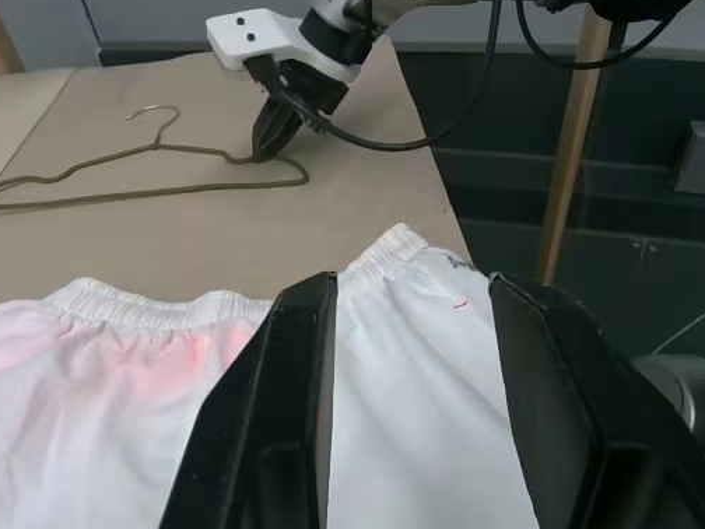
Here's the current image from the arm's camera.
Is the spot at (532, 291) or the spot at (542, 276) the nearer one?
spot at (532, 291)
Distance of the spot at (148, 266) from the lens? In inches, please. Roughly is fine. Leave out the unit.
15
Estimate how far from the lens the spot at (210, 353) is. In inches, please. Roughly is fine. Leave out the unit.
12
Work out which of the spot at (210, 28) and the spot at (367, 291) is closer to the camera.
spot at (367, 291)
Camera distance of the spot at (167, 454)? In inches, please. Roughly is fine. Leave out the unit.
10
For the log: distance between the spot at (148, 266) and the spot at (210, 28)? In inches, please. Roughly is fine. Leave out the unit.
7
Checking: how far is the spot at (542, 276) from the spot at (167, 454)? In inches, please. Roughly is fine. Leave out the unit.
34
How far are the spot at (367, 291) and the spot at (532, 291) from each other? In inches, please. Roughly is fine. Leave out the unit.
9
